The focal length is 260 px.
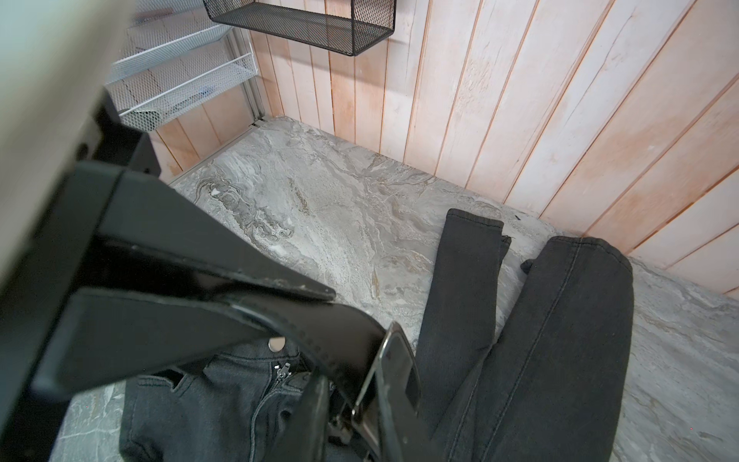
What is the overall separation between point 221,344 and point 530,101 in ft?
1.616

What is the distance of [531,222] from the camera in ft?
1.590

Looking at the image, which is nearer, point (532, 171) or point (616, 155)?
point (616, 155)

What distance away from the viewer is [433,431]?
307mm

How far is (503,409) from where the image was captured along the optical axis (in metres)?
0.307

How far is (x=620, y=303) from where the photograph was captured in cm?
35.6

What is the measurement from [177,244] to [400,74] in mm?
521

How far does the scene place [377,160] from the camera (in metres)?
0.625

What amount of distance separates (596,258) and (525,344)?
0.580ft

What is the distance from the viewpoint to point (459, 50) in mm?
412

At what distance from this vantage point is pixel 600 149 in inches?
14.83

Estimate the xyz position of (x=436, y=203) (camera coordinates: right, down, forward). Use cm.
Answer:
(16.8, -4.6, 53.0)

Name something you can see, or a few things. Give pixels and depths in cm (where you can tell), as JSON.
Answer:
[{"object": "trousers", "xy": [560, 340], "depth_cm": 33.9}, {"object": "belt", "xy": [343, 336]}]

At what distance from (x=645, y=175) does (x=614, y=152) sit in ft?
0.163

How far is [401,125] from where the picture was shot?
557 mm

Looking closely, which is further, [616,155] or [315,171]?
[315,171]

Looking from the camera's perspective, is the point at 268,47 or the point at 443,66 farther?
the point at 268,47

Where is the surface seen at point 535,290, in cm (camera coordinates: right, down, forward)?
(26.6, 8.6, 37.8)
